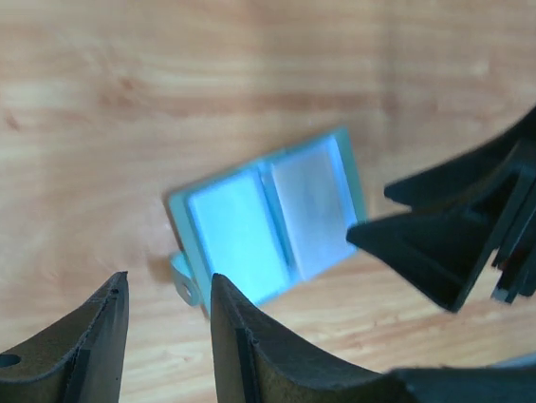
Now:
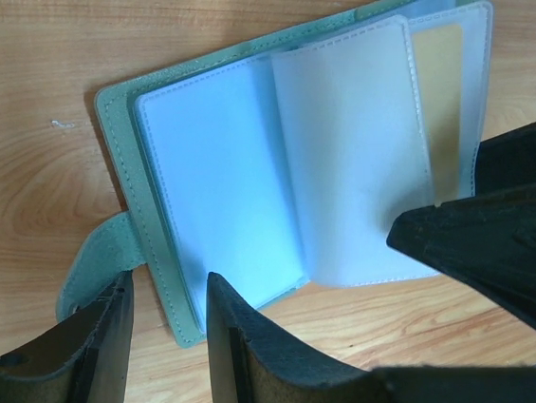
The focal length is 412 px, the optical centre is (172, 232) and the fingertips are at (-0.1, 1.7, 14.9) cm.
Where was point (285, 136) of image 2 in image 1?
[275, 204]
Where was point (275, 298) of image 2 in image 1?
[272, 296]
